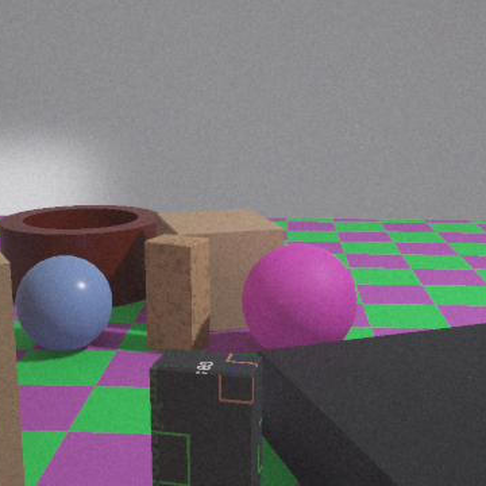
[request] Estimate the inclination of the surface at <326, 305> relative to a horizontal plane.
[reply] about 78 degrees
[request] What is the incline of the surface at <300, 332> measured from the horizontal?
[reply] about 76 degrees
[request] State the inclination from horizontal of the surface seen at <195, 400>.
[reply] about 90 degrees
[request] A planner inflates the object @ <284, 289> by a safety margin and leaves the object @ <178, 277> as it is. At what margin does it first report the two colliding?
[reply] about 0.8 inches
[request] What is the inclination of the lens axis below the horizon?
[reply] about 12 degrees
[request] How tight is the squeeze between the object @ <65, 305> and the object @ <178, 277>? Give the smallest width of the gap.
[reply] about 0.7 inches
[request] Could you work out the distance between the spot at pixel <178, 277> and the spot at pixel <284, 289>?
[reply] about 2.3 inches
